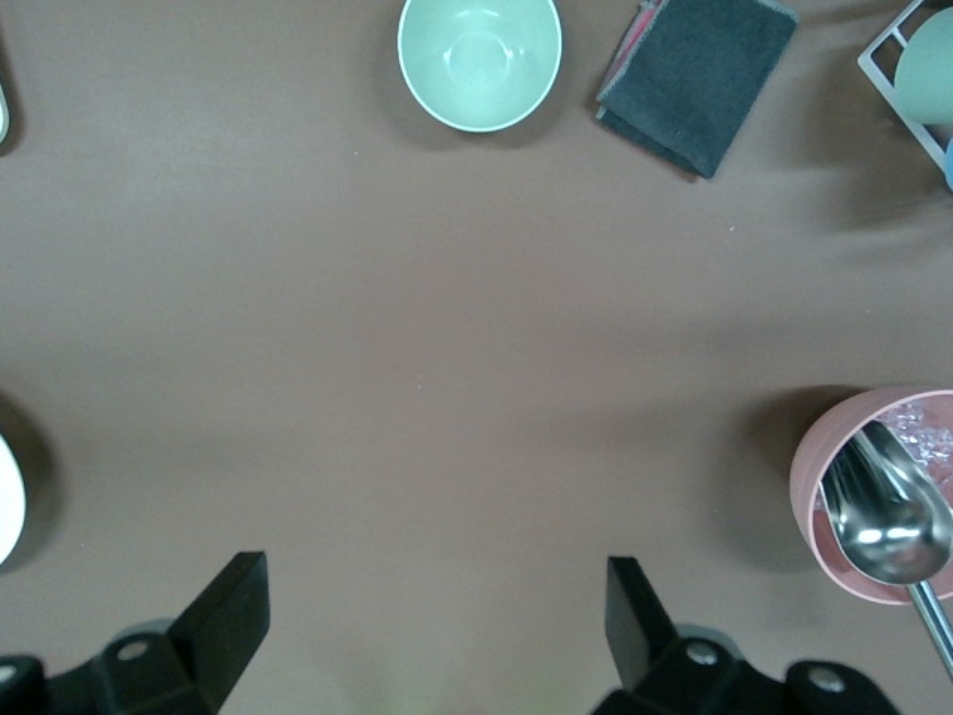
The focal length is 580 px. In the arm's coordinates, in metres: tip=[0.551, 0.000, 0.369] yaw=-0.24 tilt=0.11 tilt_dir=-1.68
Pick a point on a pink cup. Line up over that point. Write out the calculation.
Pink cup: pixel (836, 428)
Where the gripper would land: (458, 336)
Offset right in the image ≈ 0.319 m
Offset up in the image ≈ -0.072 m
Image right, in the arm's axes = (cos(yaw), sin(yaw)) = (cos(-0.24), sin(-0.24)) = (0.971, -0.238)
Image up, in the arm's axes = (-sin(yaw), cos(yaw)) = (0.238, 0.971)
Move = offset right × image right + offset up × image up = 0.319 × (0.971, -0.238) + (-0.072) × (0.238, 0.971) = (0.293, -0.146) m
New position = tip + move = (0.551, 0.000) + (0.293, -0.146) = (0.844, -0.146) m
Distance to move = √(0.293² + (-0.146)²) = 0.327 m
Lined up to begin with (within 0.02 m)? 0.327 ≥ 0.02, so no
